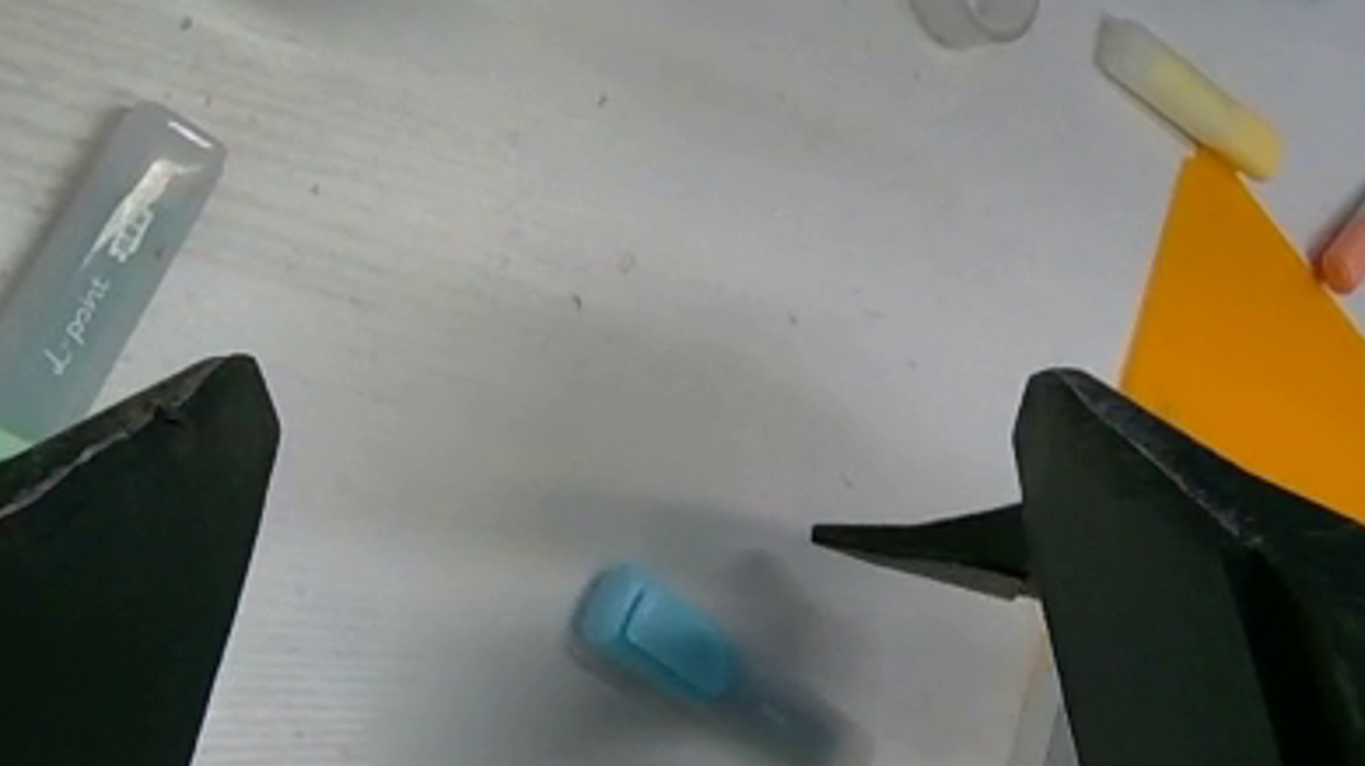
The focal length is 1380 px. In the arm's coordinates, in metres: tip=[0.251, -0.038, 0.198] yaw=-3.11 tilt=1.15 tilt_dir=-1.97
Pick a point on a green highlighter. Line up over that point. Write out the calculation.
Green highlighter: at (33, 379)
Where the gripper would land: (74, 377)
Offset right in the image ≈ -0.012 m
Offset up in the image ≈ 0.000 m
Image right, in the arm's axes = (cos(yaw), sin(yaw)) = (cos(-3.11), sin(-3.11)) = (-1.000, -0.032)
Image up, in the arm's axes = (-sin(yaw), cos(yaw)) = (0.032, -1.000)
Move = offset right × image right + offset up × image up = -0.012 × (-1.000, -0.032) + 0.000 × (0.032, -1.000) = (0.012, 0.000) m
Target = tip + move = (0.251, -0.038) + (0.012, 0.000) = (0.263, -0.038) m
Distance to move = √(0.012² + 0.000²) = 0.012 m
Lined up already (within 0.02 m)? 0.012 < 0.02, so yes
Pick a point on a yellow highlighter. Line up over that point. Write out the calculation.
Yellow highlighter: at (1139, 57)
Where the gripper would land: (74, 377)
Offset right in the image ≈ 0.384 m
Offset up in the image ≈ 0.123 m
Image right, in the arm's axes = (cos(yaw), sin(yaw)) = (cos(-3.11), sin(-3.11)) = (-1.000, -0.032)
Image up, in the arm's axes = (-sin(yaw), cos(yaw)) = (0.032, -1.000)
Move = offset right × image right + offset up × image up = 0.384 × (-1.000, -0.032) + 0.123 × (0.032, -1.000) = (-0.380, -0.135) m
Target = tip + move = (0.251, -0.038) + (-0.380, -0.135) = (-0.129, -0.173) m
Distance to move = √((-0.380)² + (-0.135)²) = 0.403 m
Lined up already (within 0.02 m)? 0.403 ≥ 0.02, so no
